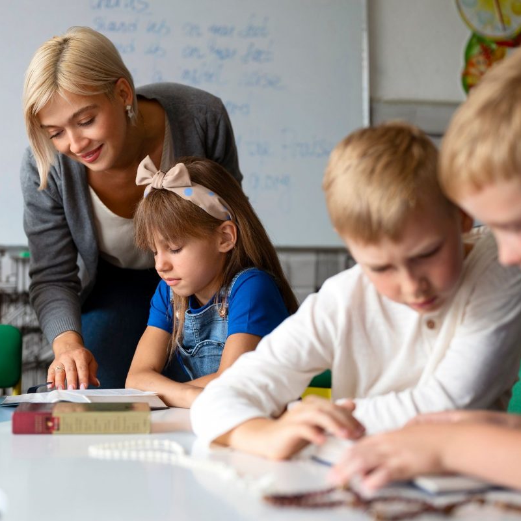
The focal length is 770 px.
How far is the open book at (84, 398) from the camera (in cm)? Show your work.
Endpoints: (6, 396), (162, 401)
Physical size: about 26.5 cm
Apparent size = sqrt((162 - 6)^2 + (401 - 396)^2) = 156 px
Depth = focal length * physical size / apparent size = 770 * 26.5 / 156 = 130.8 cm
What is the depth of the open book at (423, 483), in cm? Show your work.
Endpoints: (313, 446), (476, 491)
Physical size: about 15.1 cm
Apparent size = sqrt((476 - 313)^2 + (491 - 446)^2) = 169 px
Depth = focal length * physical size / apparent size = 770 * 15.1 / 169 = 68.8 cm
